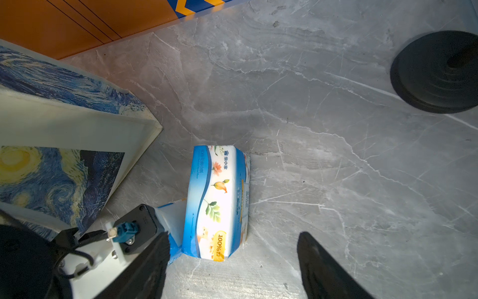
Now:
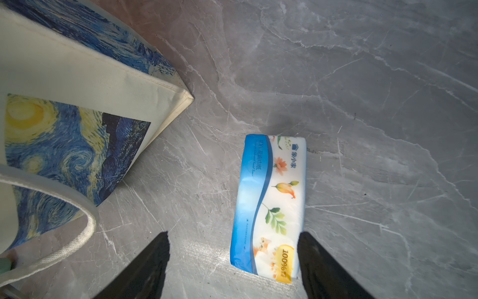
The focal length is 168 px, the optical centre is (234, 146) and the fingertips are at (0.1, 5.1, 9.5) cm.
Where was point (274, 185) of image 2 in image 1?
[213, 184]
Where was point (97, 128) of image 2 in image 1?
[76, 163]
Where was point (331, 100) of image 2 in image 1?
[269, 110]
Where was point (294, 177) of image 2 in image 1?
[226, 176]
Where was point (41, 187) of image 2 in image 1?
[29, 219]
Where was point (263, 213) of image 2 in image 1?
[204, 207]
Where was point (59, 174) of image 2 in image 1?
[44, 206]
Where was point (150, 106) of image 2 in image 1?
[122, 138]
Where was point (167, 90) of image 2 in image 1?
[136, 124]
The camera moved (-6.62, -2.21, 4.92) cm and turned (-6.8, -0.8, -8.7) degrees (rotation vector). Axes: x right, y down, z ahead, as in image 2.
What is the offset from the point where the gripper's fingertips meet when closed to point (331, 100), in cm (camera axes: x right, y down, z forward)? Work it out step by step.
Match in image 1: (269, 110)
Lens distortion: small
Corrected for the turn = (269, 110) rotated by (6.8, 0.8, 8.7) degrees = (279, 95)
Parallax in x = 279 - 331 = -52 px
Pixels from centre = 279 - 234 = 45 px
Depth = (focal length × move right - pixels from centre × move ahead) / parallax = (168 × (-6.62) - 45 × 4.92) / (-52) = (-1112.16 - 221.4) / (-52) = -1333.56 / (-52) = 25.6 cm
Right of the camera ≈ 14.9 cm
Down from the camera ≈ -6.6 cm
Offset = (right, down, depth) - fingertips = (14.9, -6.6, 25.6) - (0.1, 5.1, 9.5) = (14.8, -11.7, 16.1) cm
Between the fingers? no
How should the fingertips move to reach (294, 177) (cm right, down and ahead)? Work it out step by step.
Match in image 1: (226, 176)
Lens distortion: small
Corrected for the turn = (226, 176) rotated by (6.8, 0.8, 8.7) degrees = (226, 154)
Parallax in x = 226 - 294 = -68 px
Pixels from centre = 226 - 234 = -8 px
Depth = (focal length × move right - pixels from centre × move ahead) / parallax = (168 × (-6.62) - (-8) × 4.92) / (-68) = (-1112.16 - (-39.36)) / (-68) = -1072.8 / (-68) = 15.8 cm
Right of the camera ≈ 5.7 cm
Down from the camera ≈ 2.7 cm
Offset = (right, down, depth) - fingertips = (5.7, 2.7, 15.8) - (0.1, 5.1, 9.5) = (5.6, -2.4, 6.3) cm
Between the fingers? no
